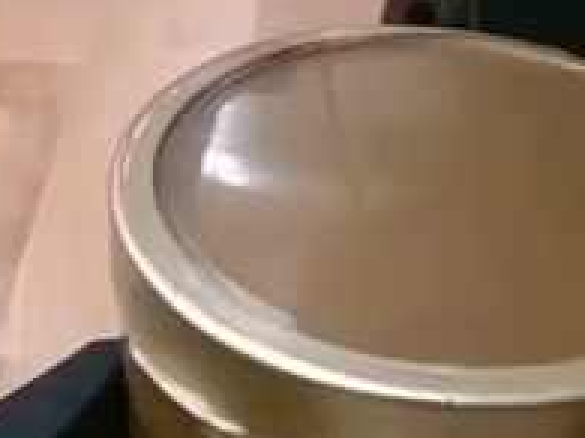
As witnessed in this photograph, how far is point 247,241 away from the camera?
0.266ft

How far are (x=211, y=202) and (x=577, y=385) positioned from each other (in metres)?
0.034

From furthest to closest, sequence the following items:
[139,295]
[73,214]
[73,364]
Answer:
[73,214], [73,364], [139,295]

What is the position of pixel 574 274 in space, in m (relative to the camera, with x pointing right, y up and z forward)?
(0.023, -0.005, 0.080)

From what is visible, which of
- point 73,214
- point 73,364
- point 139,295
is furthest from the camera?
point 73,214

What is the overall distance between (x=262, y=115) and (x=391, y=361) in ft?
0.102

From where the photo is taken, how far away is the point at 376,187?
87 millimetres

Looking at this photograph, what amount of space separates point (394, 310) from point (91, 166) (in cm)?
13.3

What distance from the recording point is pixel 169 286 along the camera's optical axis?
0.249ft

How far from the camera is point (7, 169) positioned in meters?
0.197

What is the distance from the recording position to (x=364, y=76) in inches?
3.86

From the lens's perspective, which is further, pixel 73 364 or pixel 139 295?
pixel 73 364

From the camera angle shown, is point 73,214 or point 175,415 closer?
point 175,415

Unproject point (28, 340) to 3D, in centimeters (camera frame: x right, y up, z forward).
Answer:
(-4.7, -2.2, 17.3)

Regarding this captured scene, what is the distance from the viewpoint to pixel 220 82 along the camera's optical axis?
96 mm

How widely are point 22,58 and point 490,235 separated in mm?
160

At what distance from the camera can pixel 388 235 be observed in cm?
8.3

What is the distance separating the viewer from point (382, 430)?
0.071m

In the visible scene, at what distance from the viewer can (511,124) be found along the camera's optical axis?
9.3 cm

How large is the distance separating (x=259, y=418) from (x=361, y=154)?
28 millimetres

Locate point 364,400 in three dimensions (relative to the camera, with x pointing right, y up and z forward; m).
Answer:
(0.005, -0.013, 0.070)
